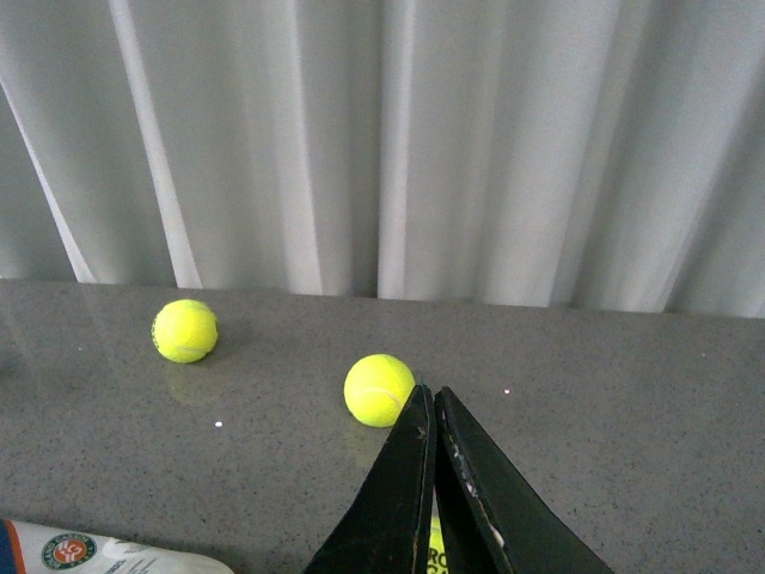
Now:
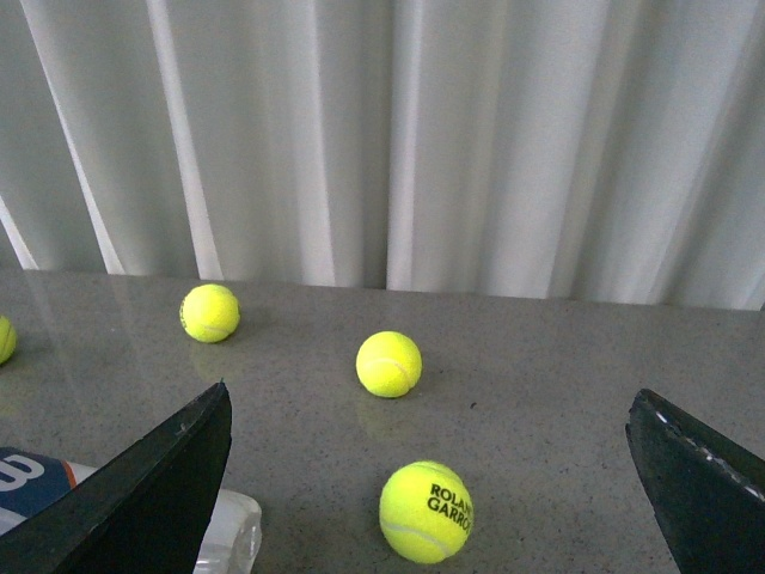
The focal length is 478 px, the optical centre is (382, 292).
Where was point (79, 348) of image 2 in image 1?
[42, 370]
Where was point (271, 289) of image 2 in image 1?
[254, 299]
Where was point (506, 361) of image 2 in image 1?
[506, 381]
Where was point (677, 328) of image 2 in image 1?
[686, 339]
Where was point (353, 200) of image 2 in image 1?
[340, 204]
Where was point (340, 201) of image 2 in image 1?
[326, 205]
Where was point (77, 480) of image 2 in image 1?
[23, 550]
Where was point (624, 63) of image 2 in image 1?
[636, 55]
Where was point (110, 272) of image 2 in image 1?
[80, 280]
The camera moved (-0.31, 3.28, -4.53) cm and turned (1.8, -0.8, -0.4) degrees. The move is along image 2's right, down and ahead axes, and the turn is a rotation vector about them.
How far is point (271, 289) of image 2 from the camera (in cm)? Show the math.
Match in image 1: (254, 299)
Lens distortion: small
Corrected for the turn = (254, 299) rotated by (-1.8, 0.8, 0.4) degrees = (261, 313)
Parallax in y = 313 - 289 = 24 px
Pixels from centre = 313 - 292 = 21 px
Depth = (focal length * move down - pixels from centre * move ahead) / parallax = (478 * 3.28 - 21 * (-4.53)) / 24 = (1567.84 - (-95.13)) / 24 = 1662.97 / 24 = 69.3 cm
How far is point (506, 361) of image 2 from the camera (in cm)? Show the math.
Match in image 1: (506, 381)
Lens distortion: small
Corrected for the turn = (506, 381) rotated by (-1.8, 0.8, 0.4) degrees = (513, 398)
Parallax in y = 398 - 361 = 37 px
Pixels from centre = 398 - 292 = 106 px
Depth = (focal length * move down - pixels from centre * move ahead) / parallax = (478 * 3.28 - 106 * (-4.53)) / 37 = (1567.84 - (-480.18)) / 37 = 2048.02 / 37 = 55.4 cm
